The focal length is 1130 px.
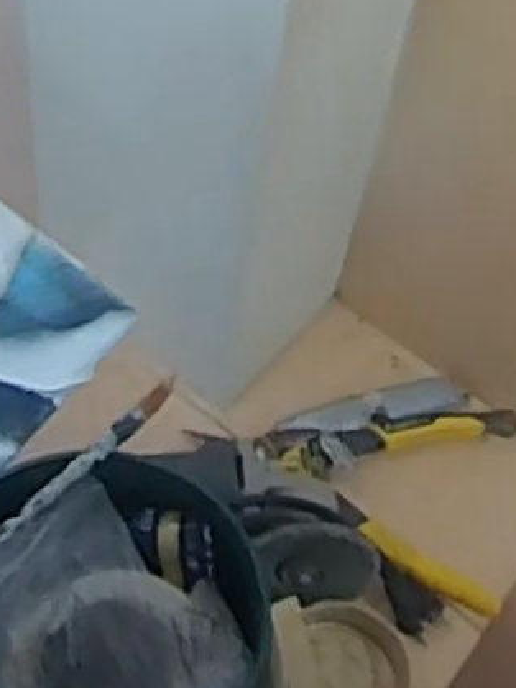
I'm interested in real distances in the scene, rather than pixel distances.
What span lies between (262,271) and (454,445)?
21.0cm

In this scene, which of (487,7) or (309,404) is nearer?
(487,7)

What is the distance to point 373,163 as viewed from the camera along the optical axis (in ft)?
2.583

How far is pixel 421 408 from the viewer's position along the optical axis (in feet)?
2.855

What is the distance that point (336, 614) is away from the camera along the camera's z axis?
75.7cm

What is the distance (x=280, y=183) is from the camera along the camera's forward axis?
2.302 feet

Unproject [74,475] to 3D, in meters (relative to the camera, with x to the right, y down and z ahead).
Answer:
(-0.093, 0.066, 0.589)

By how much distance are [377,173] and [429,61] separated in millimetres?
116

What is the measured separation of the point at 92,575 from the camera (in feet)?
1.920

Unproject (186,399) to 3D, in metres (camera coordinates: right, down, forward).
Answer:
(-0.052, 0.039, 0.838)

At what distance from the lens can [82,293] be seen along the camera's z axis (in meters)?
0.418

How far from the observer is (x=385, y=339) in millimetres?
906

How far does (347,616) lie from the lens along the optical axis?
0.760 metres

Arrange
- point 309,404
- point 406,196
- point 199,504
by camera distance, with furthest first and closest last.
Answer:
point 309,404
point 406,196
point 199,504

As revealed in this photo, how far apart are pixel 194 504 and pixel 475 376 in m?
0.343

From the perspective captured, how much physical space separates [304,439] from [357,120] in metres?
0.232

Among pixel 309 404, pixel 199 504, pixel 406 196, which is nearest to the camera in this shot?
pixel 199 504

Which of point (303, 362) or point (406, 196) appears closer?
point (406, 196)

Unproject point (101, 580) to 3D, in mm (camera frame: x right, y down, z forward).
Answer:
(-78, 116, 585)

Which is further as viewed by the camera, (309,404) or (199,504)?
(309,404)

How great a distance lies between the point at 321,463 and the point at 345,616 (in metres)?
0.104

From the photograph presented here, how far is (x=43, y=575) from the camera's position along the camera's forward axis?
1.879 ft

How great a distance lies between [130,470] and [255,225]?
7.35 inches
